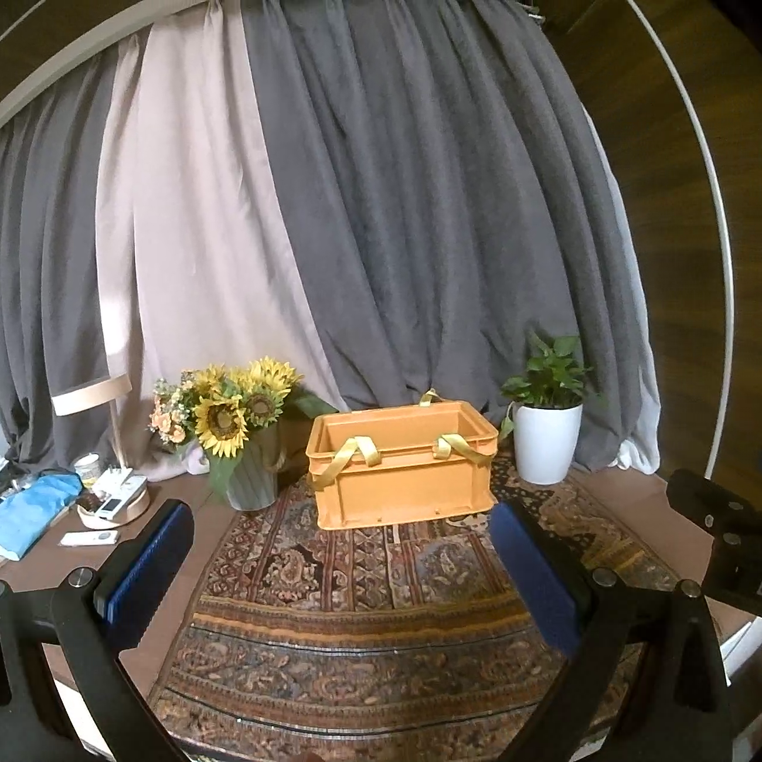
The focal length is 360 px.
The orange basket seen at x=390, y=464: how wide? 27.9 cm.
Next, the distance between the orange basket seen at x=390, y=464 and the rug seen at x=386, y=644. 25.9 cm.
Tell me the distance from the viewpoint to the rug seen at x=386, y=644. 32.8 cm.
